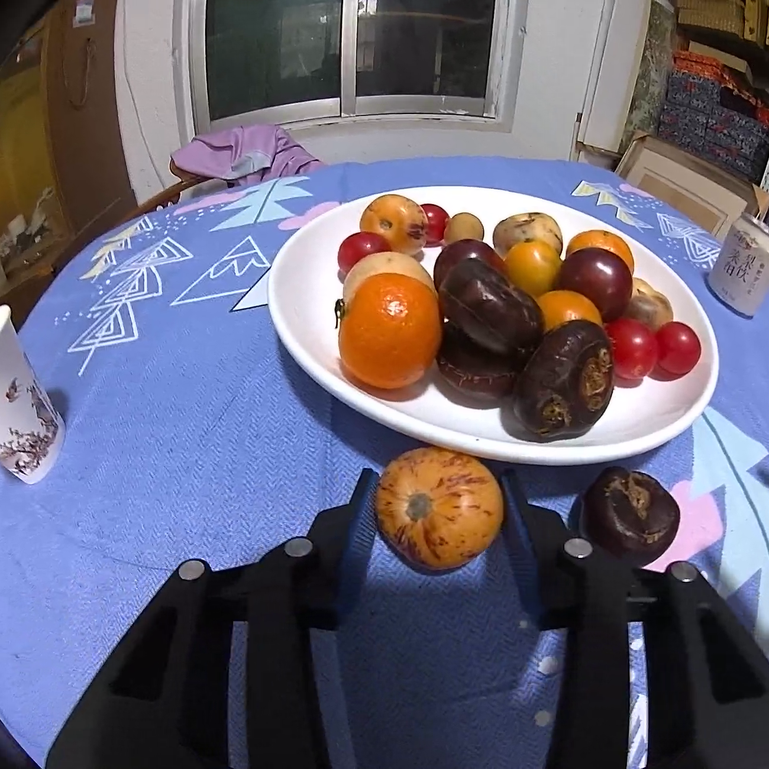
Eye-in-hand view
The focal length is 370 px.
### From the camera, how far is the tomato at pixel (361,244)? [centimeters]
About 19.1 centimeters.

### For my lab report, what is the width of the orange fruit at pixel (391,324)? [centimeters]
About 3.7 centimeters.

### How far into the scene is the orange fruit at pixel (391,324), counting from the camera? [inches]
About 4.9 inches.

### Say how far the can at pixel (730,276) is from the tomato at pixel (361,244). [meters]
About 0.323 meters.

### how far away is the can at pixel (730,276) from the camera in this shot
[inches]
About 9.7 inches.

